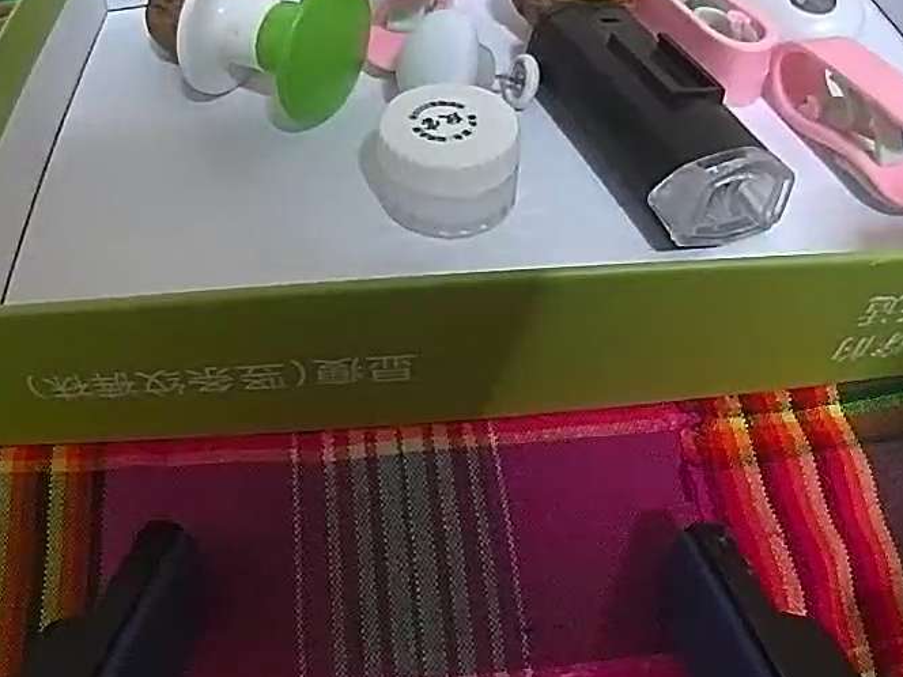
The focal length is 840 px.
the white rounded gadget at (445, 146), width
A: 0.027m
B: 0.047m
A: 0.027m
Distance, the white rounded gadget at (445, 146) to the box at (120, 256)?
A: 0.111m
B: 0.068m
B: 0.068m
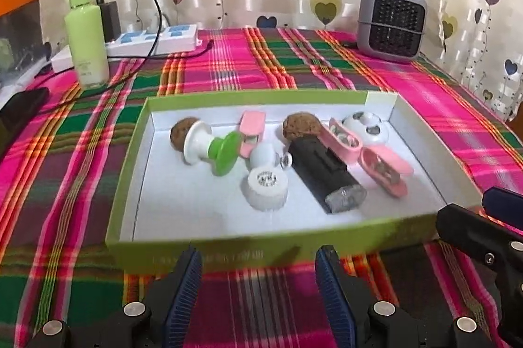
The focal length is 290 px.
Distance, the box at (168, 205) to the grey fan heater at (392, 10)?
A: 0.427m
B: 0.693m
A: 0.427m
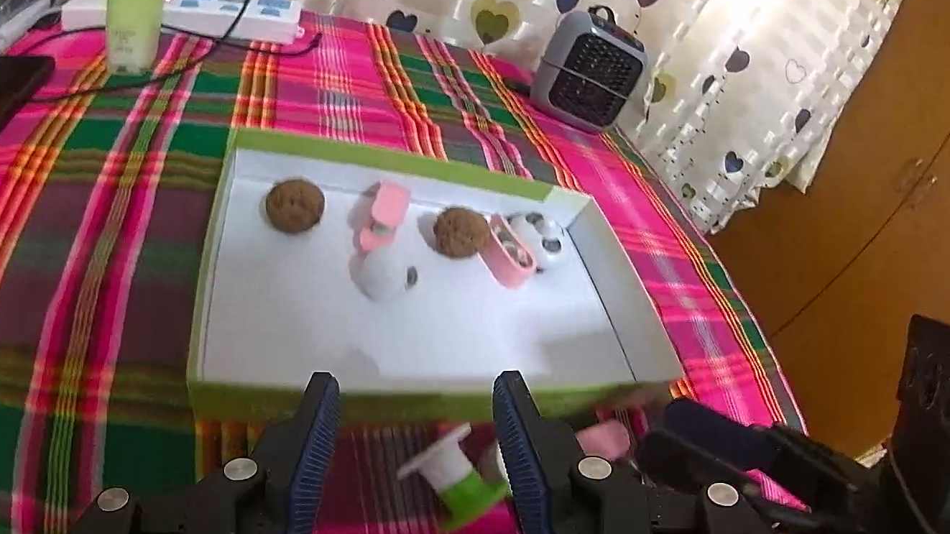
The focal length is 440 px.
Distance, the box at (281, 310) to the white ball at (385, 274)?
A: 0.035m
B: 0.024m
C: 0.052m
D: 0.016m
C: 0.052m
